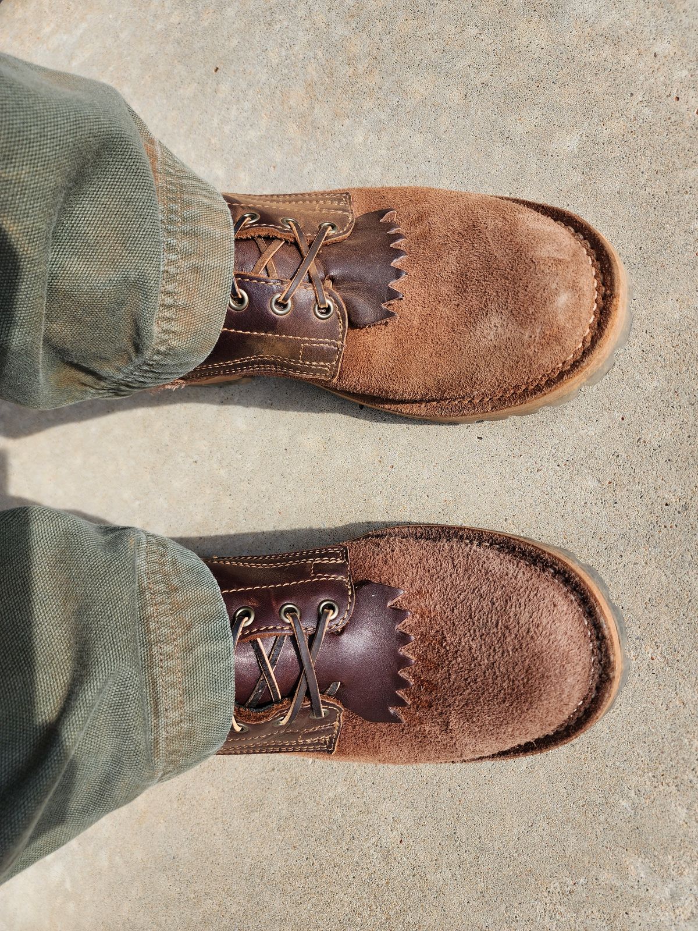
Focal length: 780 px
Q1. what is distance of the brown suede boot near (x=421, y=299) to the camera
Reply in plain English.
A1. I'd say 38.9 centimetres.

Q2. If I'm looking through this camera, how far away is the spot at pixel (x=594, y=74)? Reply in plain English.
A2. Depth: 43.8 centimetres.

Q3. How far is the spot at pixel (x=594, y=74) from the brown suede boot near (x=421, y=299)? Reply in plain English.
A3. That's roughly 17.6 centimetres.

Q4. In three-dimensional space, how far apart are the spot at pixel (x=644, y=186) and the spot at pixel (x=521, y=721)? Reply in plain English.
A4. About 29.2 centimetres, straight-line.

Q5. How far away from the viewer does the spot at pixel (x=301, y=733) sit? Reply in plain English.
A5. It's roughly 37.2 centimetres from the lens.

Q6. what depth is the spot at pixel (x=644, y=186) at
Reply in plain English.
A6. Depth: 42.9 centimetres.

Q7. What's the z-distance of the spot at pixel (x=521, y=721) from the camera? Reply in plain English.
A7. About 38.1 centimetres.

